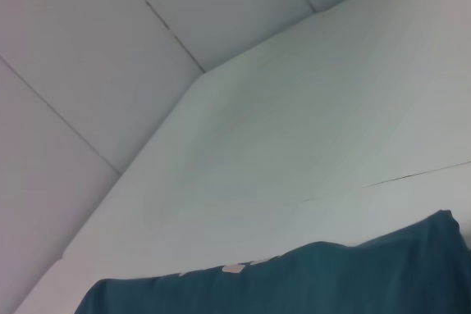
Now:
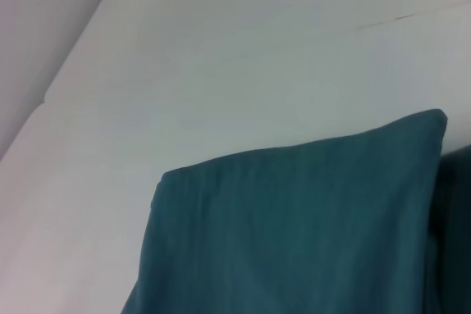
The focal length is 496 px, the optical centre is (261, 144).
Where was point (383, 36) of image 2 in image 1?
[298, 210]
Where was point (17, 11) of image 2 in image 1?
[52, 185]
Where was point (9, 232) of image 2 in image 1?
out of view
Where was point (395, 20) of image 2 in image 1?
[306, 199]
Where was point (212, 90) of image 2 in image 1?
[187, 247]
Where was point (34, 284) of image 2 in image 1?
out of view
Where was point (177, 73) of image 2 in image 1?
[165, 234]
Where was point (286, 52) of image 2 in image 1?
[240, 219]
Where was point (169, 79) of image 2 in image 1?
[159, 238]
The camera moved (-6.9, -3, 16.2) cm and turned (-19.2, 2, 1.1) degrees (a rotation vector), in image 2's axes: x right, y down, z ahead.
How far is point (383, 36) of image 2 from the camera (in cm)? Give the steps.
Same point in image 1: (298, 210)
Lens distortion: small
Corrected for the turn = (298, 210) rotated by (19.2, -2, -1.1) degrees = (280, 41)
Parallax in x = 280 - 383 = -103 px
Pixels from centre = 280 - 261 = 19 px
Depth = (focal length × move right - pixels from centre × move ahead) / parallax = (496 × (-6.9) - 19 × 16.2) / (-103) = (-3422.4 - 307.8) / (-103) = -3730.2 / (-103) = 36.2 cm
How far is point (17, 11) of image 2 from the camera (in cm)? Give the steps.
Same point in image 1: (52, 185)
Lens distortion: small
Corrected for the turn = (52, 185) rotated by (19.2, -2, -1.1) degrees = (24, 20)
Parallax in y = 20 - 11 = 9 px, too small to triangulate
Estimated depth ≈ 76.8 cm
